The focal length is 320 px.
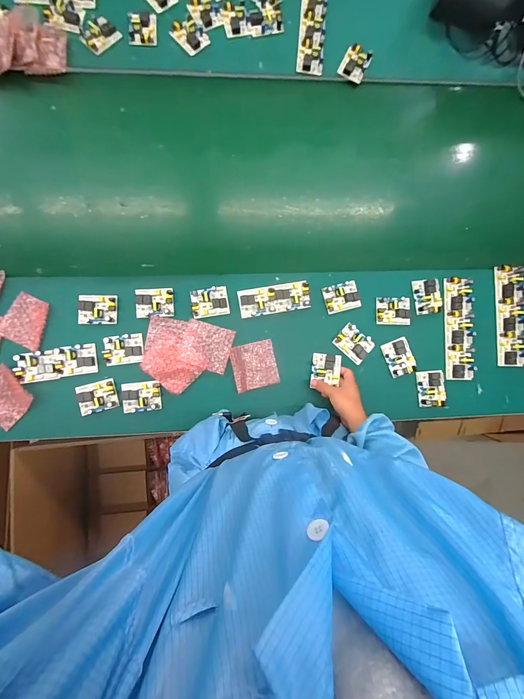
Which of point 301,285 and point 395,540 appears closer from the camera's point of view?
point 395,540

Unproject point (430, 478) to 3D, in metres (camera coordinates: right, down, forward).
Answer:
(0.182, 0.140, 0.347)

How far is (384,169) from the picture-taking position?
0.840 m

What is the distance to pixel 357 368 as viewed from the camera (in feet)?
2.426

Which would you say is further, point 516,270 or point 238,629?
point 516,270

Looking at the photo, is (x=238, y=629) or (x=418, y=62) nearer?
(x=238, y=629)

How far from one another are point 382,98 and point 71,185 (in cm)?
79.9

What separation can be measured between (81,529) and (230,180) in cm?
102.8

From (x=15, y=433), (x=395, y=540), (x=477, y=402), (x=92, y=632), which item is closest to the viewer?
(x=92, y=632)

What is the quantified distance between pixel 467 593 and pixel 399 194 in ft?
2.738

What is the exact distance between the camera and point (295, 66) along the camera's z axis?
801mm

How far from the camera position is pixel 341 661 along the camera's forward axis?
20.1 centimetres

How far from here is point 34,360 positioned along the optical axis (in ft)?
2.223

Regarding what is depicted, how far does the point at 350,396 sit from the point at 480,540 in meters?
0.378

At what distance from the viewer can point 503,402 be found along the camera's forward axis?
76.0 centimetres

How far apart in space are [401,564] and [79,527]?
0.960 m

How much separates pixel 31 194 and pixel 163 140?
0.331 meters

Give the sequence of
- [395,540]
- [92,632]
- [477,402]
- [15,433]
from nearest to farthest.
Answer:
[92,632] → [395,540] → [15,433] → [477,402]

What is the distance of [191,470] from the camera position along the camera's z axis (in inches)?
20.20

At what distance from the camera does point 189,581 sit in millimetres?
258

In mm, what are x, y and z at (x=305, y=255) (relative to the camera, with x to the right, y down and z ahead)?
(109, -236, 806)

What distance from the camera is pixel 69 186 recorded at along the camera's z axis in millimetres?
746

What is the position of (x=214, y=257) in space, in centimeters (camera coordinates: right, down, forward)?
(-11.4, -22.0, 77.2)
